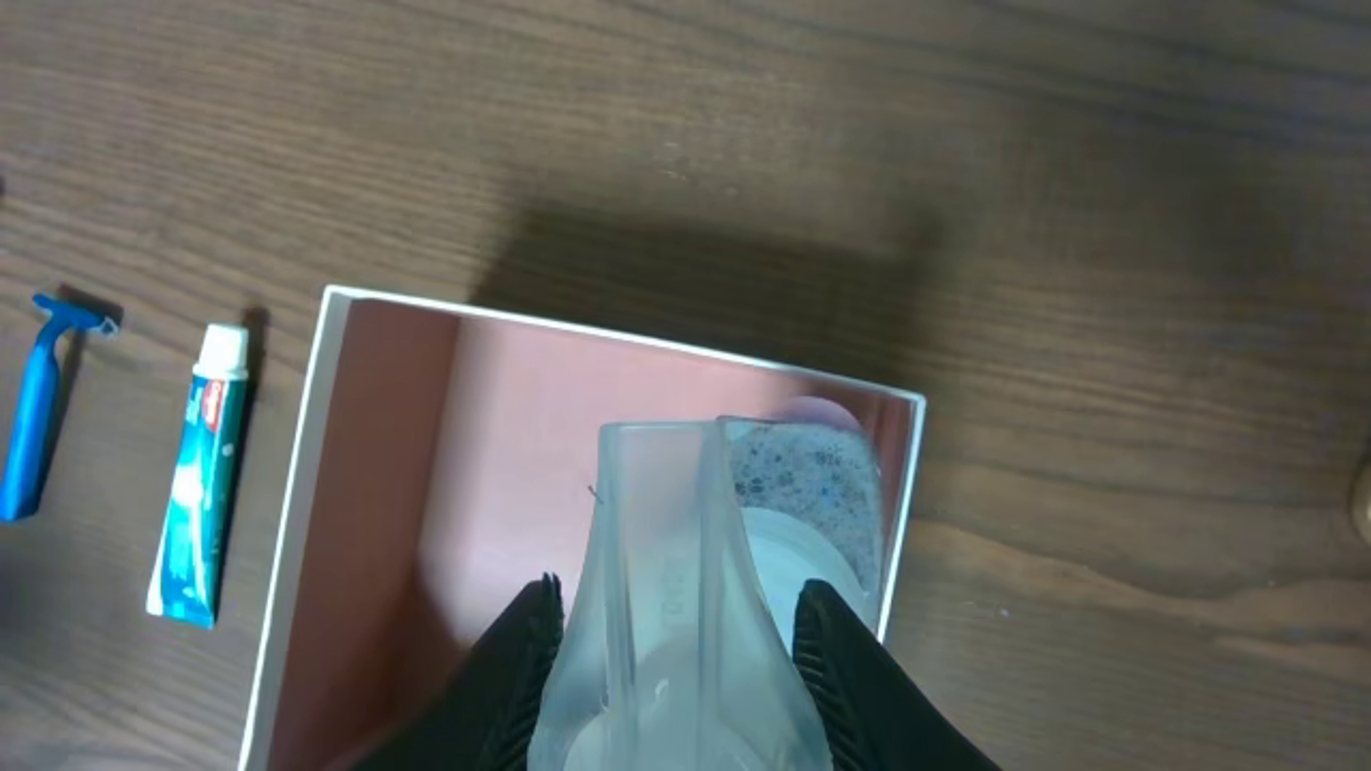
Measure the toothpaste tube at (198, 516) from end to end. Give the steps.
Real size: about 14.4 cm
Edges: (178, 619), (237, 327)
Size in pixels = sqrt((237 - 178)^2 + (619 - 327)^2) = 298 px
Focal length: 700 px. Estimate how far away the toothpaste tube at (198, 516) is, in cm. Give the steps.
Depth = focal length * real size / size in pixels = 700 * 14.4 / 298 = 33.8 cm
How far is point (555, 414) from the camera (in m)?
0.305
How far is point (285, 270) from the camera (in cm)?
32.9
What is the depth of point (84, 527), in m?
0.346
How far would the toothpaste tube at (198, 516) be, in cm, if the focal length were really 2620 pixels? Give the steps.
Depth = focal length * real size / size in pixels = 2620 * 14.4 / 298 = 126.6 cm
